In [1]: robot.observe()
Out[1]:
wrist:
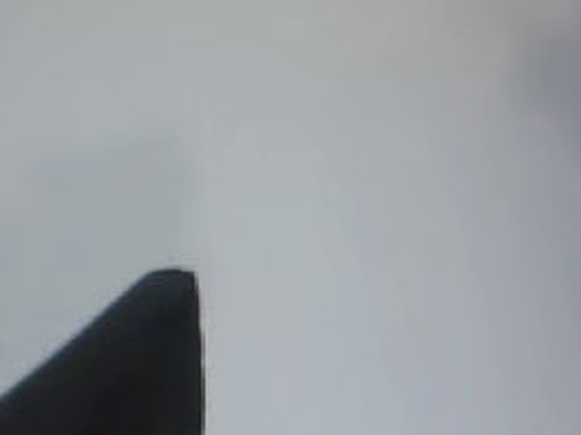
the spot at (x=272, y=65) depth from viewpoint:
34.9 cm
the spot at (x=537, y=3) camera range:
33.8 cm
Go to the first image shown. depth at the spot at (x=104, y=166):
35.3 cm
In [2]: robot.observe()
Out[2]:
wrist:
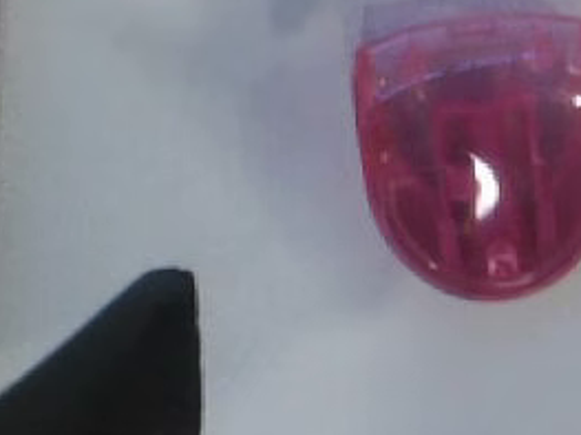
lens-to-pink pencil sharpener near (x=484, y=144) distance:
15.1 cm
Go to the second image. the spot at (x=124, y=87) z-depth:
16.9 cm
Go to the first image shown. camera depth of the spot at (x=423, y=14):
34.3 cm
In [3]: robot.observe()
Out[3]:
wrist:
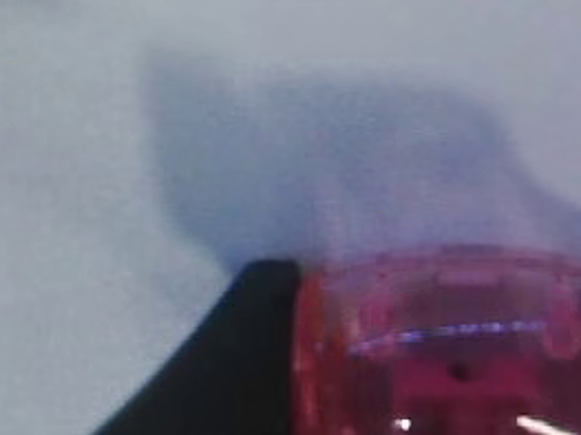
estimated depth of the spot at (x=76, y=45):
11.5 cm
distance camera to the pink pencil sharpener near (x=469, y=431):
11.1 cm
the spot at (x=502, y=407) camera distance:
11.0 cm
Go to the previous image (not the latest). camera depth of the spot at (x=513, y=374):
18.4 cm
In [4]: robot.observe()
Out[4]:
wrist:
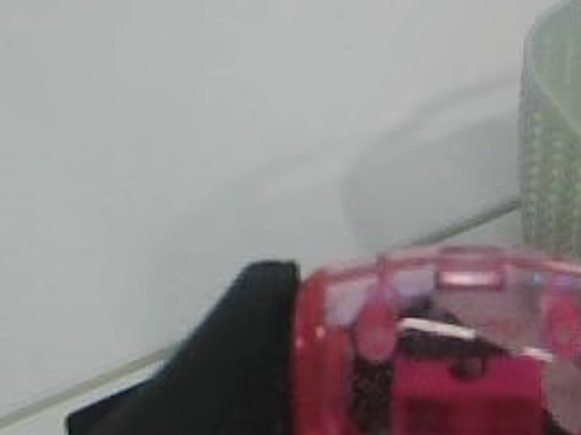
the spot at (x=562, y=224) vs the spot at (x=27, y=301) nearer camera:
The spot at (x=562, y=224)
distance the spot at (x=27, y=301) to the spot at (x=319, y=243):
9.0 cm
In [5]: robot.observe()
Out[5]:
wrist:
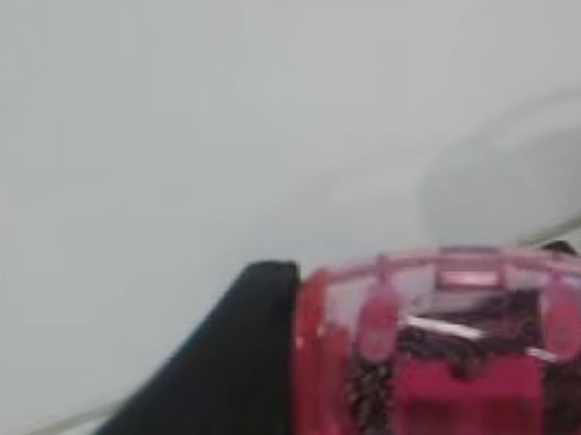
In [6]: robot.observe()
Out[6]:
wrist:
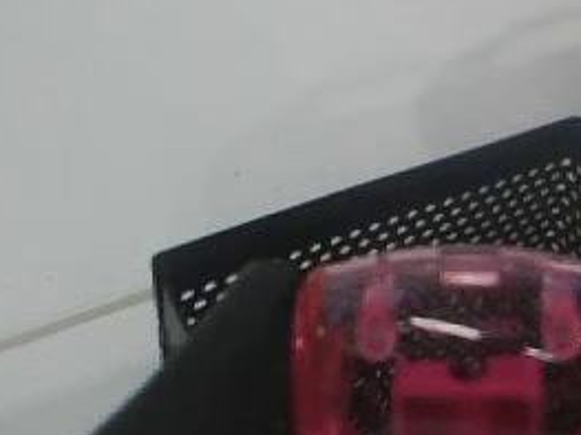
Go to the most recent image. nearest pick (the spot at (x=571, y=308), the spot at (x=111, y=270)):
The spot at (x=571, y=308)
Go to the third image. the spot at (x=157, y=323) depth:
12.8 cm
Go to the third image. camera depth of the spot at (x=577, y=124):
11.4 cm
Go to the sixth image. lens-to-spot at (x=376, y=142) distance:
32.2 cm
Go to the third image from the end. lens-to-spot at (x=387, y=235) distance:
36.8 cm
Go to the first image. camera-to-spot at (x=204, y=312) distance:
34.1 cm
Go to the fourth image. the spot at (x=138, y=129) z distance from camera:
40.5 cm
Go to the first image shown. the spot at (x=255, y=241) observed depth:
34.1 cm
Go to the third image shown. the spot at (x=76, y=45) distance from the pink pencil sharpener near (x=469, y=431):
5.6 cm
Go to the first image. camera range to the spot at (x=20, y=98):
36.1 cm
